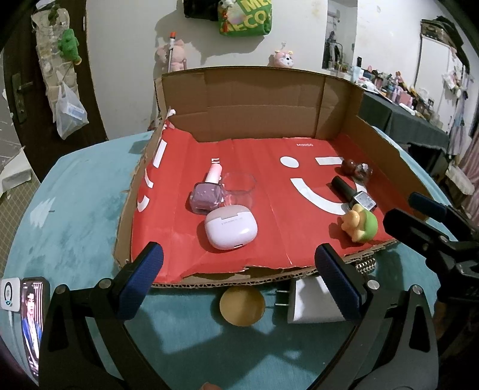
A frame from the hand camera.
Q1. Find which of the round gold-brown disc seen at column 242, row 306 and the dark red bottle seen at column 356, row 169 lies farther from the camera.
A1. The dark red bottle.

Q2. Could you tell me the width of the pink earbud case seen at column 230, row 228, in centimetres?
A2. Approximately 5.0 centimetres.

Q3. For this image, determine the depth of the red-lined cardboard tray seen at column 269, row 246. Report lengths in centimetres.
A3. Approximately 18.3 centimetres.

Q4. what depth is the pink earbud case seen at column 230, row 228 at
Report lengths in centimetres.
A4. Approximately 17.2 centimetres.

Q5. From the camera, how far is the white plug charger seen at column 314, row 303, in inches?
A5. Approximately 4.8 inches.

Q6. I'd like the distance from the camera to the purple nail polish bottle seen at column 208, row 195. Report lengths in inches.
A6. Approximately 8.2 inches.

